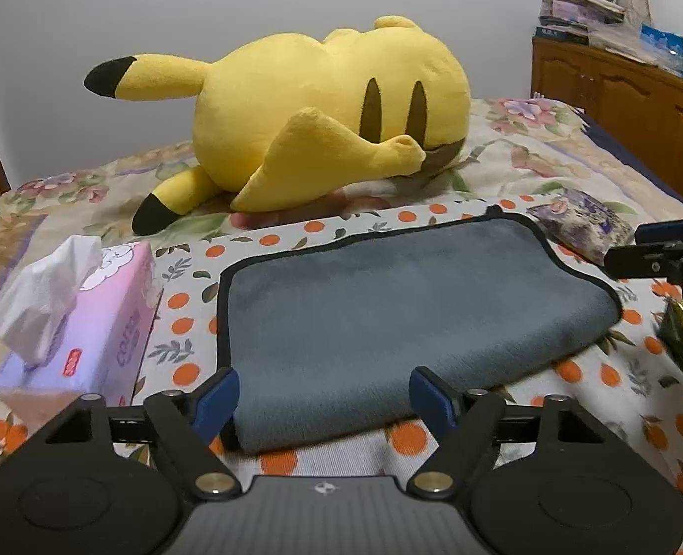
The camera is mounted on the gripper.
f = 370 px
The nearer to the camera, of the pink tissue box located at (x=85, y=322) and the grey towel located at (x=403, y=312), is the pink tissue box.
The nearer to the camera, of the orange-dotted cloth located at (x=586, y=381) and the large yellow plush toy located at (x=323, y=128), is the orange-dotted cloth.
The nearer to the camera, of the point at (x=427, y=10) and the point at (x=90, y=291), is the point at (x=90, y=291).
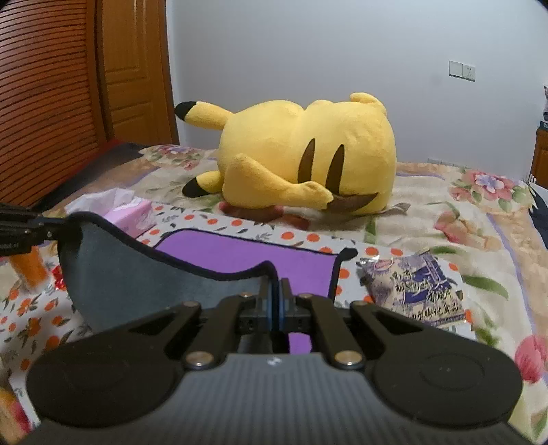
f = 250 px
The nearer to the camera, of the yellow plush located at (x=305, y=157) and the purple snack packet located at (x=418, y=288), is the purple snack packet.
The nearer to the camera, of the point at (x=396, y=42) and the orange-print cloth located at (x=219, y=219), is the orange-print cloth located at (x=219, y=219).
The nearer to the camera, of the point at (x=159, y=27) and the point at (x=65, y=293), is the point at (x=65, y=293).
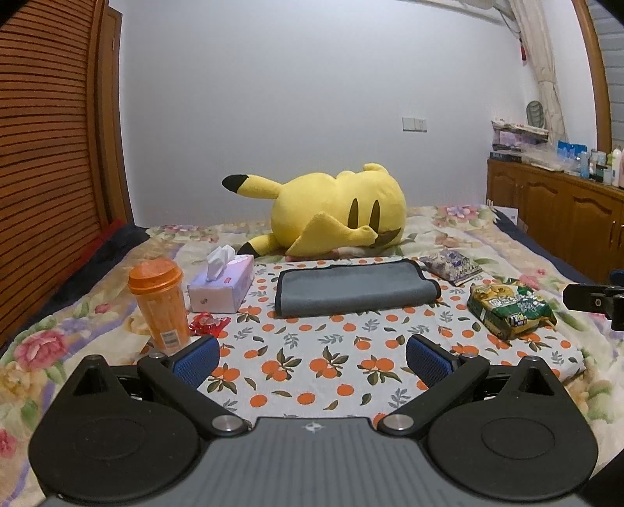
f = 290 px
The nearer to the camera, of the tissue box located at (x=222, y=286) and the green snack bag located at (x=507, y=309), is the green snack bag.
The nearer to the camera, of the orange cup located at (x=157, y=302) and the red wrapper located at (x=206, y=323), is the orange cup.
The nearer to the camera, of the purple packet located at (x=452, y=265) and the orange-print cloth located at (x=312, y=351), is the orange-print cloth.
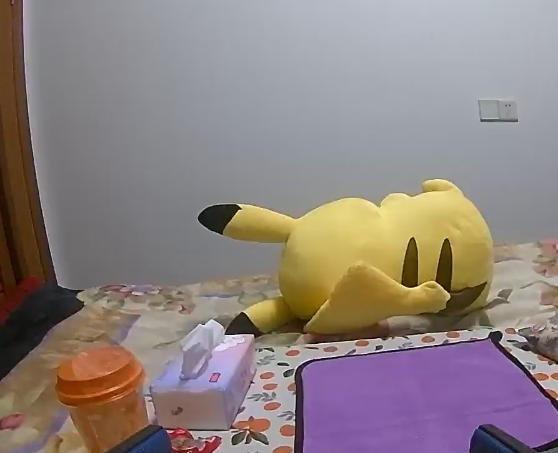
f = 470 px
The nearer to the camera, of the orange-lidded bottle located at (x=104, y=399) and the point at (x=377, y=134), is the orange-lidded bottle located at (x=104, y=399).
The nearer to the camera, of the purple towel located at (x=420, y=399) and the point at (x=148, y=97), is the purple towel located at (x=420, y=399).
